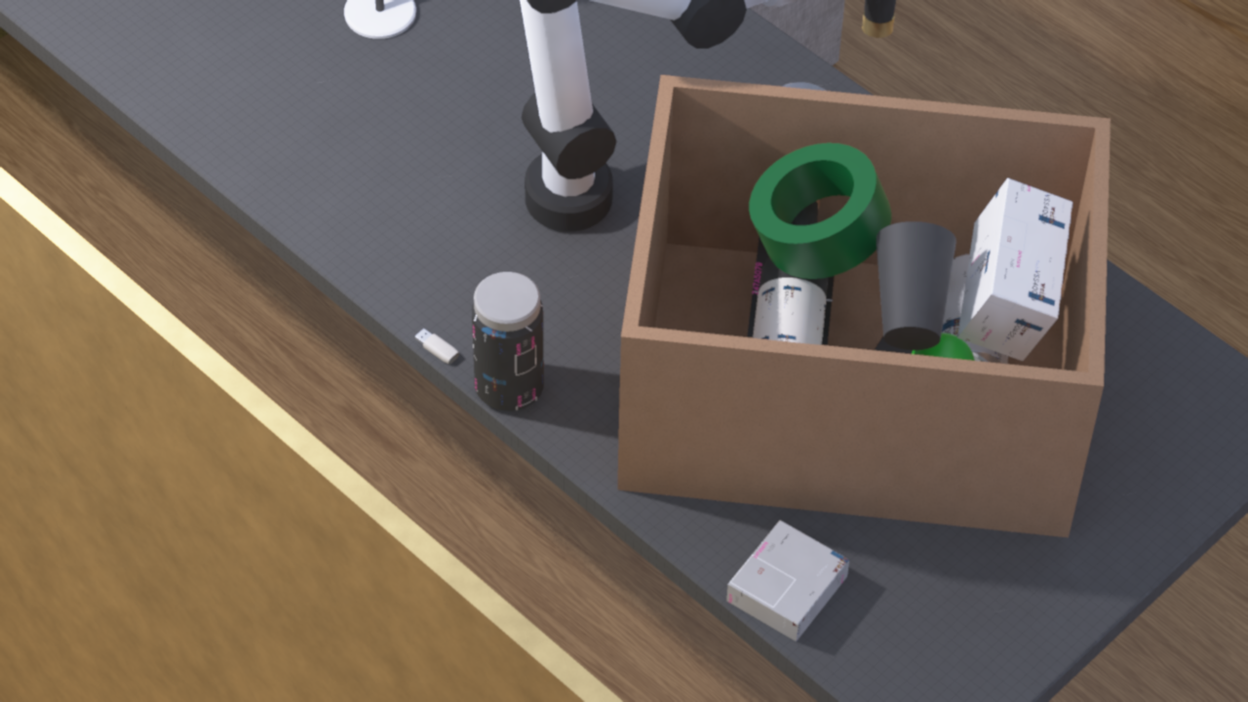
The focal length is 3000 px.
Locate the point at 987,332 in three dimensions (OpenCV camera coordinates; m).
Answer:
(0.312, -0.015, 2.575)

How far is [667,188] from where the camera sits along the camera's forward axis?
2745 millimetres

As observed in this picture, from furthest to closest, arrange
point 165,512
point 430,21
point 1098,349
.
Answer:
1. point 430,21
2. point 165,512
3. point 1098,349

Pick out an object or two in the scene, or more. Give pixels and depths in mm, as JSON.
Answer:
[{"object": "cup", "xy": [914, 282], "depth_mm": 2552}]

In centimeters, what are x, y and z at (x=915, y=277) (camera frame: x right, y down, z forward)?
(24.8, -6.3, 255.3)

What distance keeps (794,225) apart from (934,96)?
1533 mm

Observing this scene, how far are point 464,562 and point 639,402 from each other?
3.565ft

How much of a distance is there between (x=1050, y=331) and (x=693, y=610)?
90.9cm

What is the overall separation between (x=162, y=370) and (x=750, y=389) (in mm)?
490

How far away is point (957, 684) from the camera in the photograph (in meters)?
2.55

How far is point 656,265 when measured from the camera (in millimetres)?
2697

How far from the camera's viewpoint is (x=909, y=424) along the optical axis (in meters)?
2.54

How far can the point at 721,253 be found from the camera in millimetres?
2832

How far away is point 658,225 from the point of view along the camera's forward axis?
2.66 metres

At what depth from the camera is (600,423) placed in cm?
271.1

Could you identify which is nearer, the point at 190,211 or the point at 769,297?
the point at 769,297

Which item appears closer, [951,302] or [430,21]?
[951,302]

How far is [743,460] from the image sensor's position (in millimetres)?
2609
